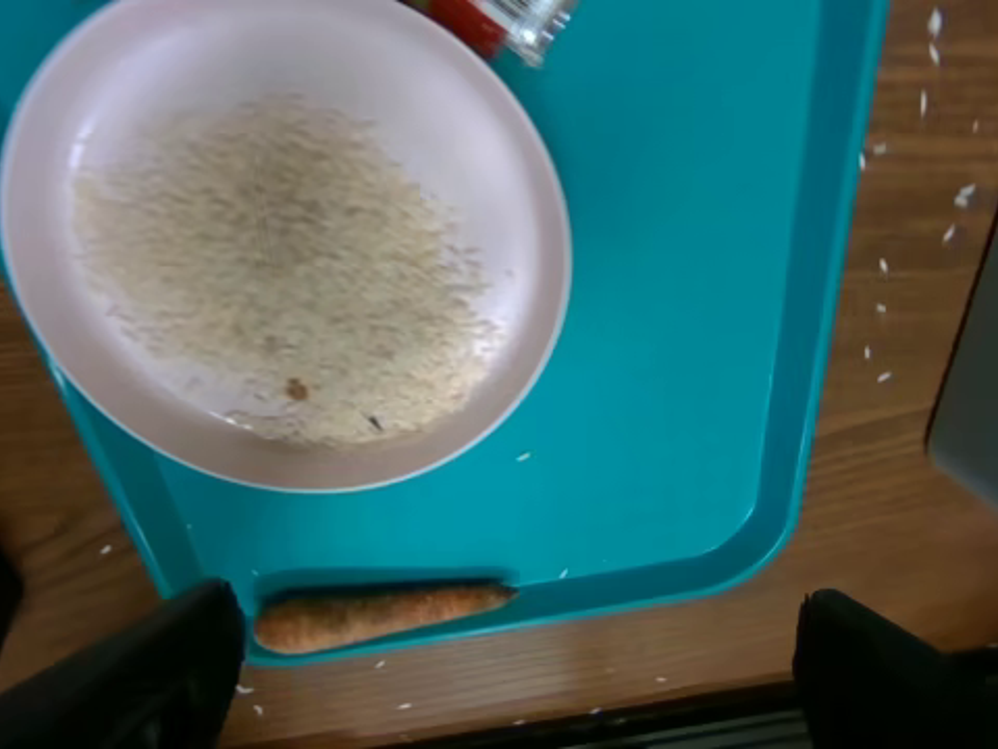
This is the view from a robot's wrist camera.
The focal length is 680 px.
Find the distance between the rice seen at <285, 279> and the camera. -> 23.6 cm
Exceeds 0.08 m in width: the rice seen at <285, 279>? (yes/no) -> yes
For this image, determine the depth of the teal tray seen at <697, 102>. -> 24.3 cm
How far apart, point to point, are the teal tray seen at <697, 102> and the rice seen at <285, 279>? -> 16.0 cm
